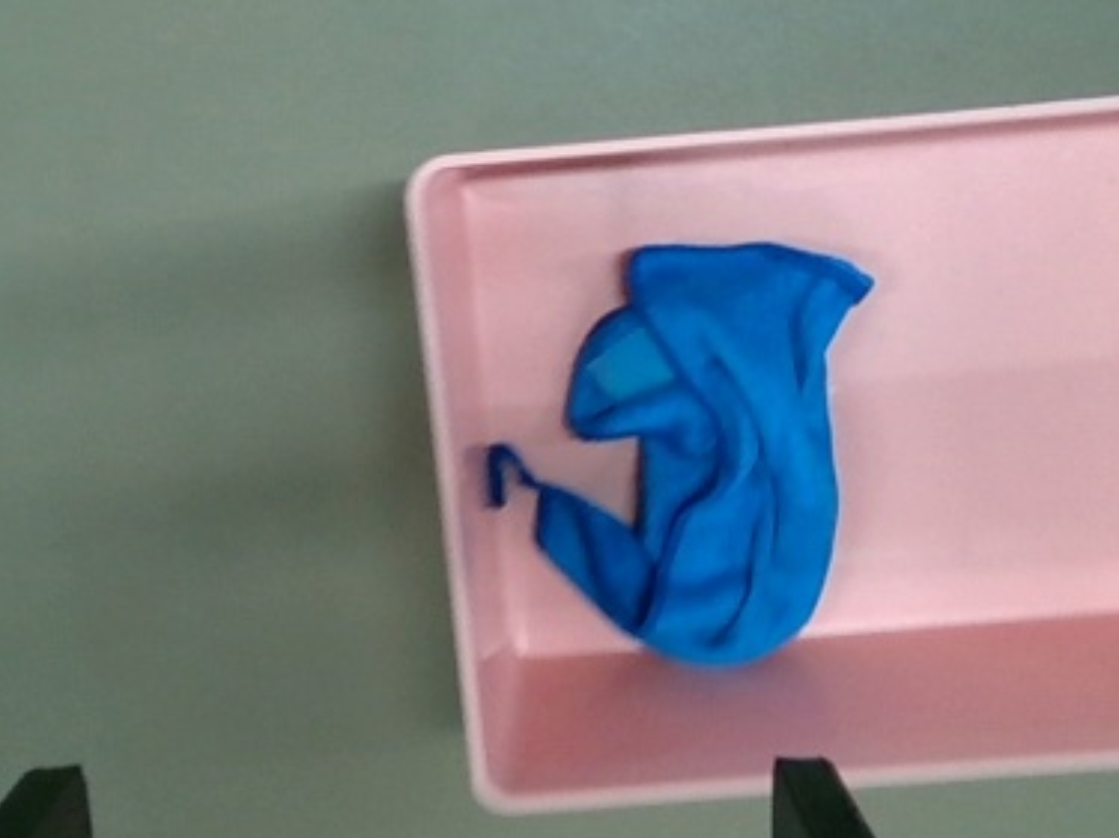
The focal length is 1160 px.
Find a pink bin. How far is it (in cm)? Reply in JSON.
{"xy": [1114, 356], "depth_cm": 48.0}
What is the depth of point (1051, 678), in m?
0.467
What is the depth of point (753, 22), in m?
0.452
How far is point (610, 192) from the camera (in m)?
0.471
